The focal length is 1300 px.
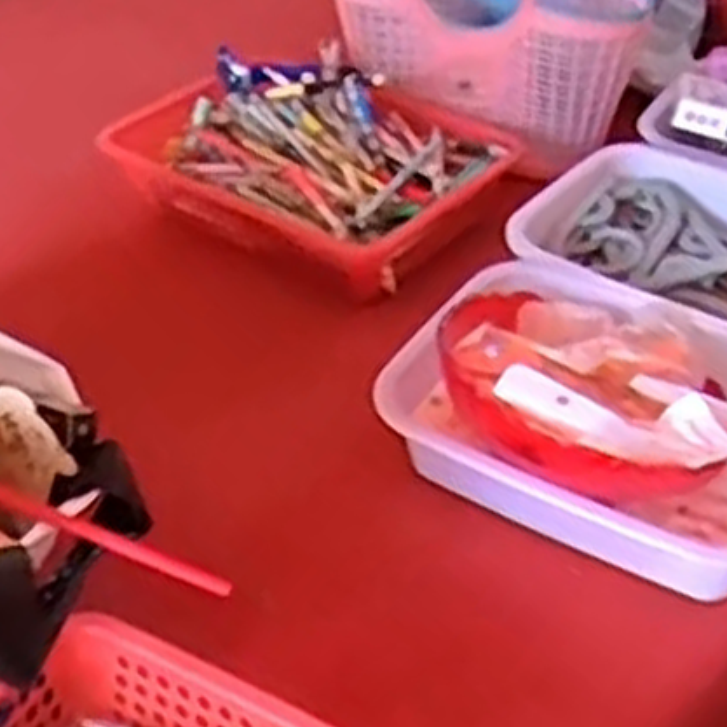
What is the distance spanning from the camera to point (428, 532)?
1.031 meters

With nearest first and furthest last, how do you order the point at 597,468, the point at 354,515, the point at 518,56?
the point at 597,468 → the point at 354,515 → the point at 518,56

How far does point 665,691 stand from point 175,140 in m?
0.643

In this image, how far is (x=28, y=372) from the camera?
0.732 m

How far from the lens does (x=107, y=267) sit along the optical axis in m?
1.128

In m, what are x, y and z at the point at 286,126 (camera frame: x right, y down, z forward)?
(-0.068, -0.211, 1.169)

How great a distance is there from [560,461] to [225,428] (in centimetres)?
36.4

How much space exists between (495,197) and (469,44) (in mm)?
157

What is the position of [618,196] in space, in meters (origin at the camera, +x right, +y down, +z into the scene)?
(0.216, -0.142, 1.105)

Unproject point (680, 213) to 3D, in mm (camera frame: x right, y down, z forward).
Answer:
(264, -125, 1084)

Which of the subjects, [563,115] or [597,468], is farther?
[563,115]

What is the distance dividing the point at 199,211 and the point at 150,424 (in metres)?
0.184

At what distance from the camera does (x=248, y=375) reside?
107.6 centimetres

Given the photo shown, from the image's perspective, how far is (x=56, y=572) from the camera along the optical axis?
0.656m

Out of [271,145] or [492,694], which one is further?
[271,145]

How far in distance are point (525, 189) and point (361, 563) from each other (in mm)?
407

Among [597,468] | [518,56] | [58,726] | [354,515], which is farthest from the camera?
[518,56]

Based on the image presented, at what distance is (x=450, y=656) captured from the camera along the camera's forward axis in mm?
1047

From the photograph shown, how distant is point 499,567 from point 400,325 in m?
0.210

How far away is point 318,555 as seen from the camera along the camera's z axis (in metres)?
1.054

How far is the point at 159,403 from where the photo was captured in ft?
3.590

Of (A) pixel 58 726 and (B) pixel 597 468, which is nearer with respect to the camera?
(A) pixel 58 726

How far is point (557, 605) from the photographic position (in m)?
1.010
